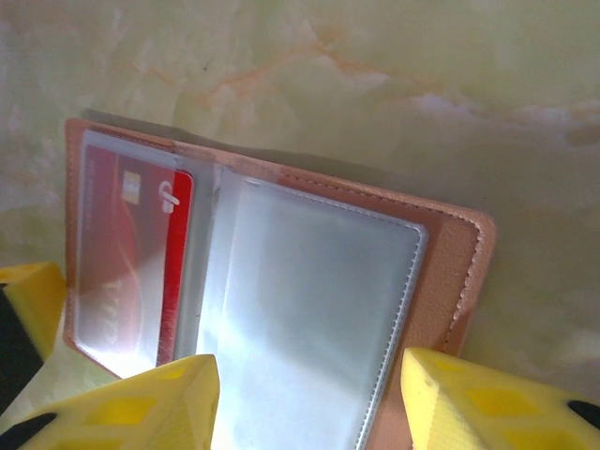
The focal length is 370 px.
The distance between the lens and the spot at column 525, row 20 is eight centimetres.
The distance between the lens and the spot at column 564, row 127 is eight centimetres.
The distance between the lens and the spot at column 342, row 337 is ten centimetres.
The distance between the lens and the spot at column 508, row 324 is nine centimetres.
